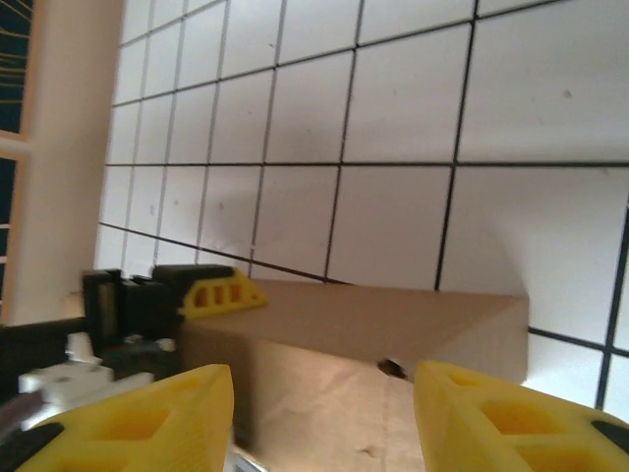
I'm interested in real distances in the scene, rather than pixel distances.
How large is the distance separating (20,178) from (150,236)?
27.9cm

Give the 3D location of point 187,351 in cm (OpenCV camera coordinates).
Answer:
(-6.1, 5.3, 18.5)

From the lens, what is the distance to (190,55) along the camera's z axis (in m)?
0.504

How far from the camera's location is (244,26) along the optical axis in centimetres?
43.3

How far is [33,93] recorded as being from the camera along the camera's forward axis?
0.625 m

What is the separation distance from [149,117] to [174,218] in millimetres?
174

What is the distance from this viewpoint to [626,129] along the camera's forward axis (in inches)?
8.19

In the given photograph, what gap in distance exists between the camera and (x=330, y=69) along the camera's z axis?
346mm

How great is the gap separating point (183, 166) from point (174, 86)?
120mm

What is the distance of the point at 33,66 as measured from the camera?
0.621m

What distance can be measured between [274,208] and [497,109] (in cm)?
21.3

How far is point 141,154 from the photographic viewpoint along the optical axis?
578 mm

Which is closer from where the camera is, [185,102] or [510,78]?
[510,78]

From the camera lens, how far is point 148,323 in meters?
0.180

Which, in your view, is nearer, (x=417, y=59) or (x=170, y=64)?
(x=417, y=59)

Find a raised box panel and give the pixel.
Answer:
[394, 324]

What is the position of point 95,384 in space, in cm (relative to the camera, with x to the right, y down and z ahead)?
(-6.9, 4.6, 12.2)

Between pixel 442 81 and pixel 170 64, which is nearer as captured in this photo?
pixel 442 81
